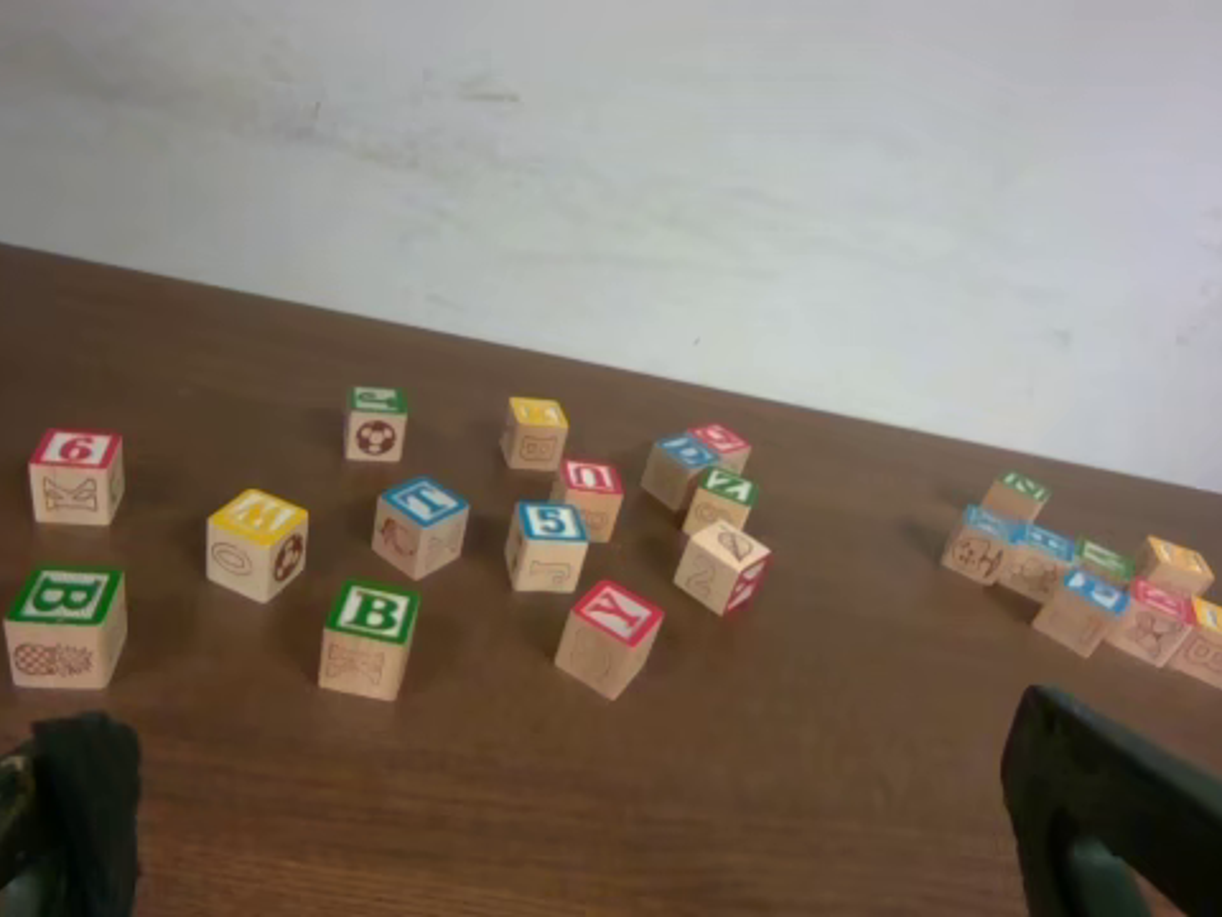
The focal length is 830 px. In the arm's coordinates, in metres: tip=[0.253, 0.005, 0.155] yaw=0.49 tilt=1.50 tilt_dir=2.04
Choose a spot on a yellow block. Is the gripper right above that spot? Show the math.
Yellow block: pixel (258, 518)
Going straight down, the gripper lands: below the picture
Offset right in the picture ~ -0.090 m
Offset up in the picture ~ 0.218 m
Picture right, in the arm's axes = (cos(yaw), sin(yaw)) = (cos(0.49), sin(0.49)) = (0.882, 0.471)
Picture up, in the arm's axes = (-sin(yaw), cos(yaw)) = (-0.471, 0.882)
Move = offset right * picture right + offset up * picture up = -0.090 * (0.882, 0.471) + 0.218 * (-0.471, 0.882) = (-0.182, 0.150) m
New position = tip + move = (0.253, 0.005) + (-0.182, 0.150) = (0.071, 0.155) m
Length of the move = sqrt((-0.182)**2 + 0.150**2) = 0.236 m
Lined up (within 0.02 m)? 0.236 >= 0.02, so no
